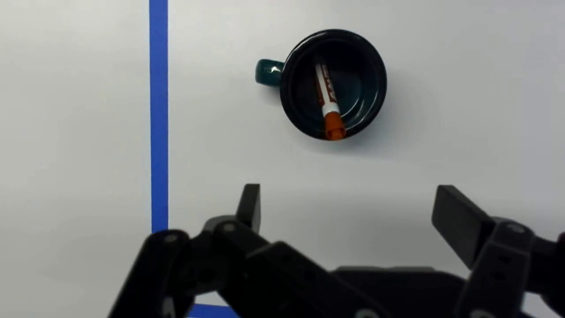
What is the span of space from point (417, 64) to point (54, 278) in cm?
58.4

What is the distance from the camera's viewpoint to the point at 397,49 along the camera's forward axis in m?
0.386

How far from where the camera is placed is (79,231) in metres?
0.462

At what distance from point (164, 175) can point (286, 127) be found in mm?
177

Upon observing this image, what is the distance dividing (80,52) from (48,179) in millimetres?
182

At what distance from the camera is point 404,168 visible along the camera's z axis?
0.411m

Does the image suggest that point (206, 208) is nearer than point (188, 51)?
No

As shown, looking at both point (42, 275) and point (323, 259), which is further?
point (42, 275)

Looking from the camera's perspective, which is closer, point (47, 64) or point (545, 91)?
point (545, 91)

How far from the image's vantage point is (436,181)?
1.346 ft

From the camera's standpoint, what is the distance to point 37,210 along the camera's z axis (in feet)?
1.512

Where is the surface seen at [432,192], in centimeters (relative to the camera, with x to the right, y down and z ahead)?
(18.9, 4.1, 41.3)

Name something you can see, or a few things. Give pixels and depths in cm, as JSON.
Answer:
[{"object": "red marker", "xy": [327, 92], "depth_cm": 32.7}]

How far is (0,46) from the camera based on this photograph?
42.2cm

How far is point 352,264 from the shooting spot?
0.437m

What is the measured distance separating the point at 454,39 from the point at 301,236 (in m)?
0.306

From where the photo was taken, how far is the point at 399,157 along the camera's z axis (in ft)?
1.342

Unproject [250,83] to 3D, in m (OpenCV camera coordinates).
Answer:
(-0.043, -0.096, 0.406)
